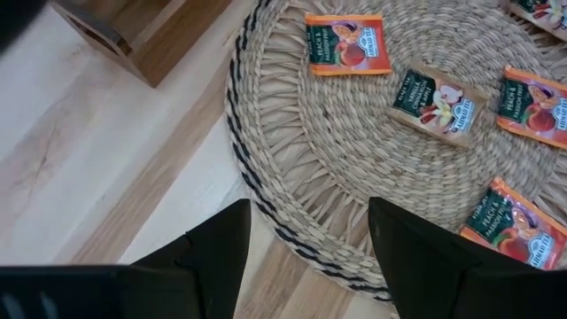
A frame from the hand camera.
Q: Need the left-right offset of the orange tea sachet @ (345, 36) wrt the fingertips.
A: 4.6 cm right
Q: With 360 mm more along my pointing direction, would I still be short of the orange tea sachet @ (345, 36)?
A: no
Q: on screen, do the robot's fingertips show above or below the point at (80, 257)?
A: above
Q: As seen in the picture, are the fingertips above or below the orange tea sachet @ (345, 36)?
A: below
